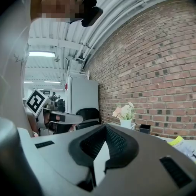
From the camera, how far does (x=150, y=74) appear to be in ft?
1.285

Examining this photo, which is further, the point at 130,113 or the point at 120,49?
the point at 120,49

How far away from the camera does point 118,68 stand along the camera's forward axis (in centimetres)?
75.4

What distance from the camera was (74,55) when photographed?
1955mm

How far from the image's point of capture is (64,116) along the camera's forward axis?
0.158 meters

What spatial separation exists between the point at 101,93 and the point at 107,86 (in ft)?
0.781

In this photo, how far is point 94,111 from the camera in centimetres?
100.6

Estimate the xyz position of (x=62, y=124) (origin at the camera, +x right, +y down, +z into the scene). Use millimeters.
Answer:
(-127, 95, 183)

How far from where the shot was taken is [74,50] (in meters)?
1.740

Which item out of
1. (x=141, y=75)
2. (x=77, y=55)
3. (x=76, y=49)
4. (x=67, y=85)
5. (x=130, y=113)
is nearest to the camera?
(x=130, y=113)

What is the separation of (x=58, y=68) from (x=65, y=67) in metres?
0.647

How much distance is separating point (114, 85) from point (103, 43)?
3.862ft

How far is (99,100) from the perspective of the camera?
49.32 inches

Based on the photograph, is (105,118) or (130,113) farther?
(105,118)

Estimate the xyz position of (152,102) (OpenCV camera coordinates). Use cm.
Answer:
(49.6, 3.9, 38.7)

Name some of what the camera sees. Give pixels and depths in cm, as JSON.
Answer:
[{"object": "flowers", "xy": [124, 112], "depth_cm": 30.6}, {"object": "small black holder", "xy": [144, 128], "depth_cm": 33.4}]

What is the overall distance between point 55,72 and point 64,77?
62.5 centimetres

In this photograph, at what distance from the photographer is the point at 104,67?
107.1 centimetres
